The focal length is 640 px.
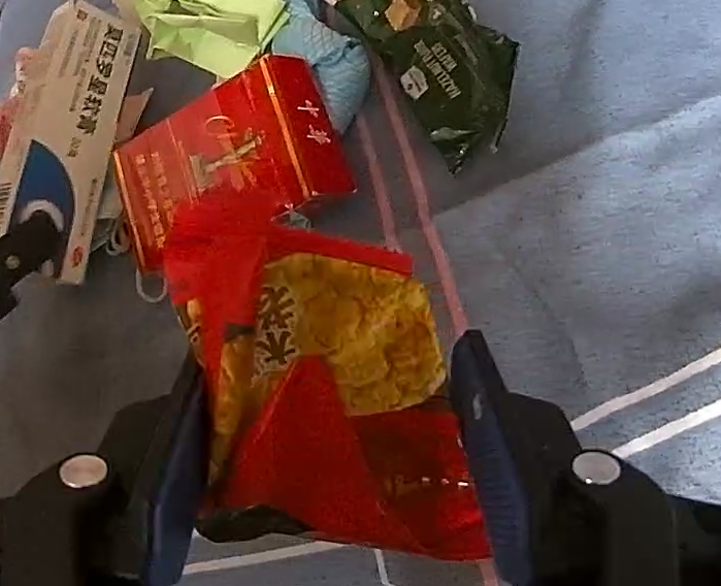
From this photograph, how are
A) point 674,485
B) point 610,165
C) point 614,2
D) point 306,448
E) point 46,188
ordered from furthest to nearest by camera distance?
point 46,188 → point 614,2 → point 610,165 → point 674,485 → point 306,448

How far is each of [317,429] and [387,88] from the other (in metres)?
0.186

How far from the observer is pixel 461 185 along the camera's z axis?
221 mm

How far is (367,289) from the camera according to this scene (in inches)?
4.44

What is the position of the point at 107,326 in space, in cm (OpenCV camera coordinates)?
(-11.2, 1.8, 26.8)

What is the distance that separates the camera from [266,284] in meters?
0.103

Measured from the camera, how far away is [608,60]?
212 millimetres

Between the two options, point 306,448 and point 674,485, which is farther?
point 674,485

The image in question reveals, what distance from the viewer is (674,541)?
0.065m

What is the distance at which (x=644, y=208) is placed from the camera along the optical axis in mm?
187

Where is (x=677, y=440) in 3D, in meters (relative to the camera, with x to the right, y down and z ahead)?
(0.086, 0.043, 0.157)

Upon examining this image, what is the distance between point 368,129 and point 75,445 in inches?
7.19

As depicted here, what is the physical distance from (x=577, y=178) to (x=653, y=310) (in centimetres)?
5.3

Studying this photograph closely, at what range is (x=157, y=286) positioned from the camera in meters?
0.265

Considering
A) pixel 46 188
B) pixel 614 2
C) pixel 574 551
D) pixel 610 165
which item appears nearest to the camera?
pixel 574 551

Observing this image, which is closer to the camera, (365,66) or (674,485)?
(674,485)

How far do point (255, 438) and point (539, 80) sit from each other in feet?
0.593

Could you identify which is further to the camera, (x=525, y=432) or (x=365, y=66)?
(x=365, y=66)

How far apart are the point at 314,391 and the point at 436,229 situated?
126 millimetres

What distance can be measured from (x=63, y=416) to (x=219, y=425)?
0.197 m

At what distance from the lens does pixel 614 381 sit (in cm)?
17.2

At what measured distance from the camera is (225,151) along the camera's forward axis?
0.226 m

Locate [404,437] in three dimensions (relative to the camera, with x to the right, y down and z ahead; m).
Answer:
(0.008, 0.026, 0.110)
